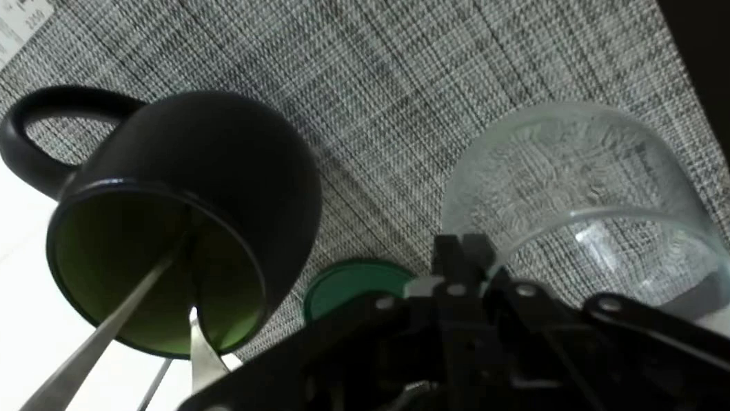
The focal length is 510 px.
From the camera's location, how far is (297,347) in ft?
0.34

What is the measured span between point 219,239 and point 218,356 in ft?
0.20

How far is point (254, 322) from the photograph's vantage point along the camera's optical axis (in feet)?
0.68

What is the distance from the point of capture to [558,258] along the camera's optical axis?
0.29 metres

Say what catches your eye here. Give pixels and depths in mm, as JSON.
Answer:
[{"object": "round green lid", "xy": [348, 285], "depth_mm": 324}]

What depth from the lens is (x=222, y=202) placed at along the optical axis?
0.592 feet

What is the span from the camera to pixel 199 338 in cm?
21.1

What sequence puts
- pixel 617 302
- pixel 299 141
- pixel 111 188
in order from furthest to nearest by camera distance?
pixel 299 141 → pixel 111 188 → pixel 617 302

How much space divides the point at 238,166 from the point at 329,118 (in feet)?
0.28

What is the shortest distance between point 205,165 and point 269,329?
19.8 centimetres

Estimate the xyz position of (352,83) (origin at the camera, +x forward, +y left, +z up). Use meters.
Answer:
(0.260, 0.006, 0.063)

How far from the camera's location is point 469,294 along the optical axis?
126 millimetres

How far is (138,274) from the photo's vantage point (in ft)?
0.74

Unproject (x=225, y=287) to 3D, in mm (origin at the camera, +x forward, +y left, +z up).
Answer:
(232, 64, -38)

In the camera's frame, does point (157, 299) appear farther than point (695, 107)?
No

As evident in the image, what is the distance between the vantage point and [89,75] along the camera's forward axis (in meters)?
0.27

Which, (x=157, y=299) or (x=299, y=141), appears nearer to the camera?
(x=157, y=299)

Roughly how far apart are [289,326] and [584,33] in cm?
25.5
